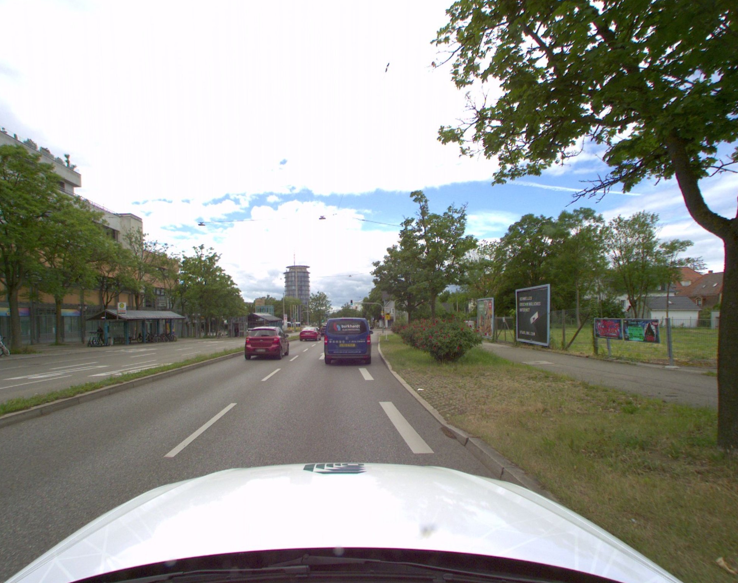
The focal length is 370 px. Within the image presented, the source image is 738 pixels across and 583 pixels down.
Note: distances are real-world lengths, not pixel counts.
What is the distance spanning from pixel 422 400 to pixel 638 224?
51.2 m

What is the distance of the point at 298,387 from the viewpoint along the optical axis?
9015 millimetres

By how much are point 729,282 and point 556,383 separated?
5.41m

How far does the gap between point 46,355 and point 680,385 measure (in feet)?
98.3

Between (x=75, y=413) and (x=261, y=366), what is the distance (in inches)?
308

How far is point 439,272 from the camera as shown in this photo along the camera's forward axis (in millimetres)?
15145

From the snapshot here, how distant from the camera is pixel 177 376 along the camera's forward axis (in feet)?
35.3

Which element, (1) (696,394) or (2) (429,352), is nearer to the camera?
(1) (696,394)

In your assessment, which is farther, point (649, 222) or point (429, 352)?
point (649, 222)

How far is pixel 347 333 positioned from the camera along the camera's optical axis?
13873 mm

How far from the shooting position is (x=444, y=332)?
43.1ft

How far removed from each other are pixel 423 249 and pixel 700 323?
8.65 meters

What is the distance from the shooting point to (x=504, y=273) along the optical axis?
5353 cm

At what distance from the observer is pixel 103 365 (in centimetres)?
1570

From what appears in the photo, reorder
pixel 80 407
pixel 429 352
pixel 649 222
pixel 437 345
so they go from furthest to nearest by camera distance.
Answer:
pixel 649 222 → pixel 429 352 → pixel 437 345 → pixel 80 407

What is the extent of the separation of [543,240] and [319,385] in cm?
5544

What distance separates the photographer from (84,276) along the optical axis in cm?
2627

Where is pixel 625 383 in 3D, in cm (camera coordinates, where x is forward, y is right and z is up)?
(857, 548, -201)

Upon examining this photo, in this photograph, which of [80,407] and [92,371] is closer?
[80,407]

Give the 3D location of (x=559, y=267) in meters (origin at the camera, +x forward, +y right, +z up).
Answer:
(45.63, 21.39, 2.51)

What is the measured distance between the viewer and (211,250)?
54841 mm

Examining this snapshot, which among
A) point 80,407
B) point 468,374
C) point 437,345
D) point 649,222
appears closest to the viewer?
point 80,407

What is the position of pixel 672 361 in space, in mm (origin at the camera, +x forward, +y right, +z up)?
(12980, 9650, -2309)
